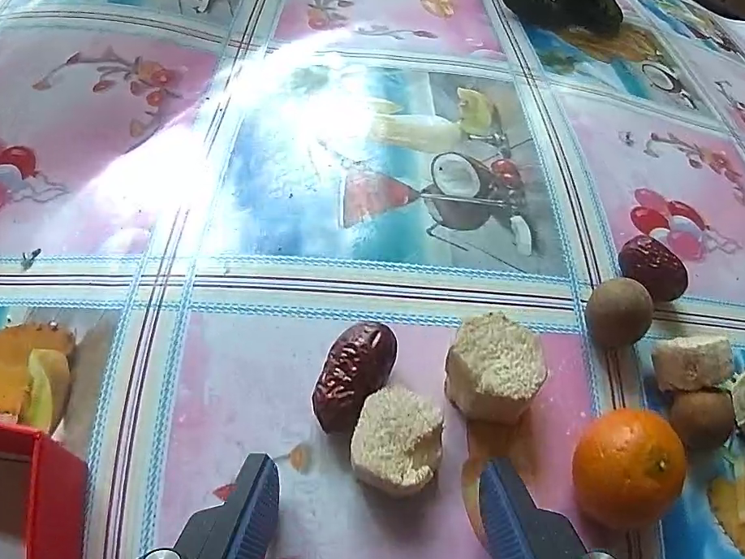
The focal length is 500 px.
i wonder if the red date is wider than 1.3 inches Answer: no
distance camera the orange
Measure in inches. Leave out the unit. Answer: 4.5
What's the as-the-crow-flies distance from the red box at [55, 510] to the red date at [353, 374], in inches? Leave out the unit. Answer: 3.4
